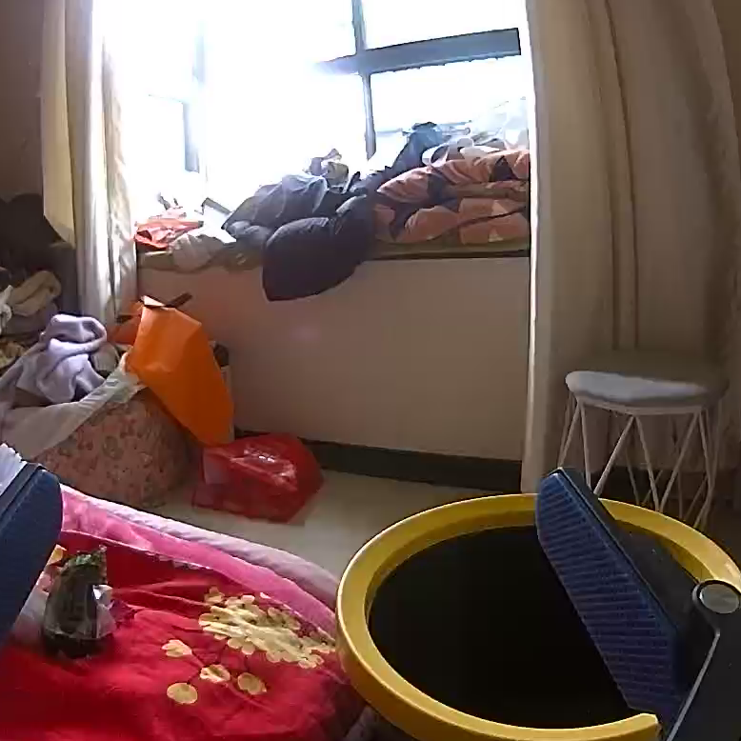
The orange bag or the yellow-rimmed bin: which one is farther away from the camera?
the orange bag
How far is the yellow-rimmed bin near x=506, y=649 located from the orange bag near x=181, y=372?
~1332 mm
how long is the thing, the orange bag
~404 mm
